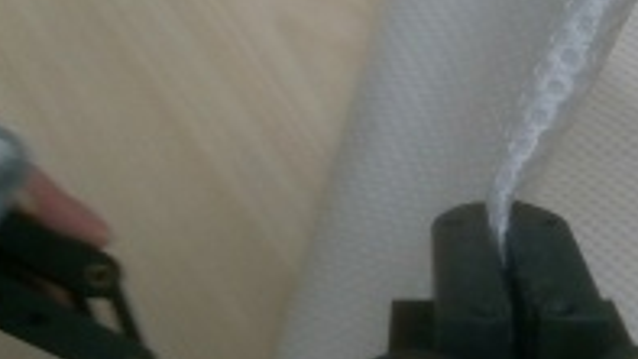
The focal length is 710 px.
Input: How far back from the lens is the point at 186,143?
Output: ~26.1 cm.
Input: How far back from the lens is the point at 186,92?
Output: ~27.0 cm.
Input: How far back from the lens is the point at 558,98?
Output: ~10.3 cm.
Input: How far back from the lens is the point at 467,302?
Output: ~7.9 cm.
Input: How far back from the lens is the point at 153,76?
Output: ~27.5 cm.
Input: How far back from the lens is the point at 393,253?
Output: ~22.5 cm.
